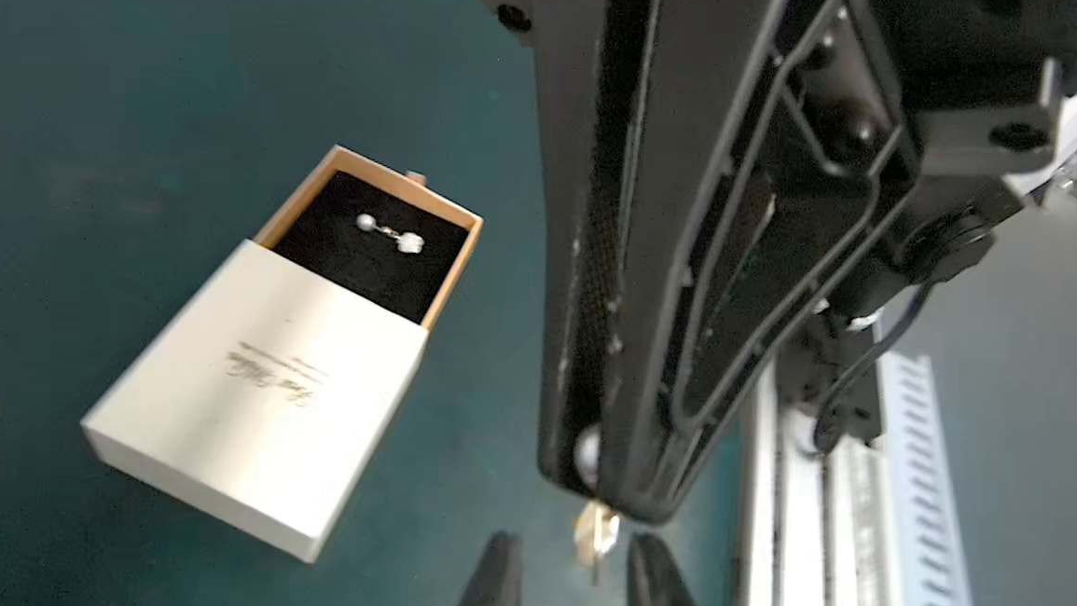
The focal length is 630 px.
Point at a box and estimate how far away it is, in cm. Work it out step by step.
Location: (248, 411)
Opposite edges: (202, 288), (401, 396)
Size in pixels = √((401 − 202)² + (396 − 288)²) = 226 px
Physical size ≈ 9.2 cm
Distance from the camera = focal length × physical size / size in pixels = 630 × 9.2 / 226 = 25.6 cm
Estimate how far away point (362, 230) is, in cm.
32.2
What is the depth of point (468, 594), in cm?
8.0
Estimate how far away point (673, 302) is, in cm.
8.4
